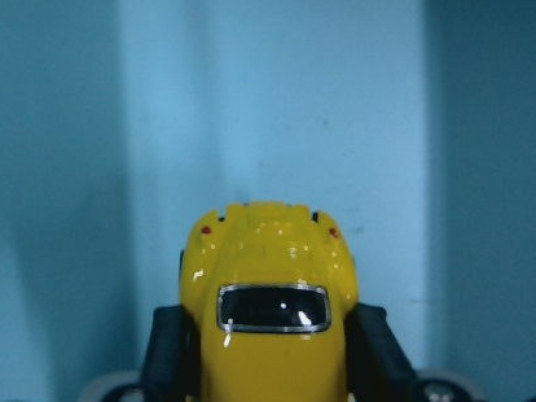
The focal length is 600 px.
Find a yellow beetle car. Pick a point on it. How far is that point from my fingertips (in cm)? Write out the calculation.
Where the fingertips would meet: pixel (268, 345), depth ≈ 16.0 cm
Yellow beetle car: pixel (267, 272), depth ≈ 14.1 cm
Forward = object depth - fingertip depth = 14.1 - 16.0 = -1.9 cm
Right of the fingertips ≈ -0.2 cm
Down from the fingertips ≈ -2.4 cm
Distance = √(forward² + right² + down²) = √((-1.9)² + (-0.2)² + (-2.4)²) = 3.1 cm
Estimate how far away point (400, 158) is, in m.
0.197
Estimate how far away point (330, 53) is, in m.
0.192
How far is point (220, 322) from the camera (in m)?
0.136
